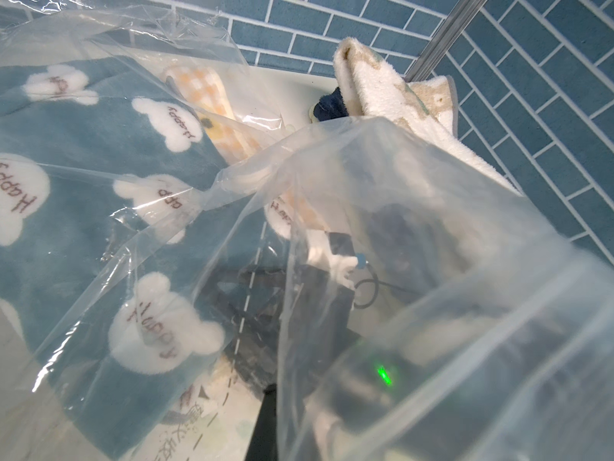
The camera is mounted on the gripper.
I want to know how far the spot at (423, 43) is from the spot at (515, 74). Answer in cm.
19.3 centimetres or so.
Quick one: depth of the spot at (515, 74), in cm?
54.8 centimetres, roughly.
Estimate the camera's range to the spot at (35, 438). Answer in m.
It's about 0.159 metres away.
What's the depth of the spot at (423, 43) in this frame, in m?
Close to 0.624 metres.
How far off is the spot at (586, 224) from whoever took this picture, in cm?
Around 50.8 centimetres.
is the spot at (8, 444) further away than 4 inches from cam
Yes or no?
Yes
